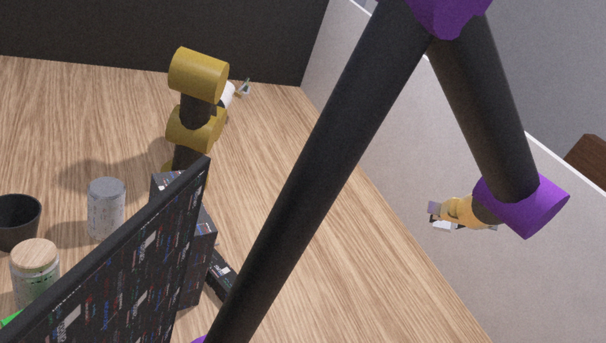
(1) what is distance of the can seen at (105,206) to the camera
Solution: 752mm.
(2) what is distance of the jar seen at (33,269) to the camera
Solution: 595mm.
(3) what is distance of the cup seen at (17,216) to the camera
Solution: 759mm.
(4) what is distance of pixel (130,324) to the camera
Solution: 354mm.
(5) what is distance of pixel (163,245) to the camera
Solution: 344mm.
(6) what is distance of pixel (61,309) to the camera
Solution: 231mm.
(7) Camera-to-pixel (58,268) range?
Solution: 644mm.
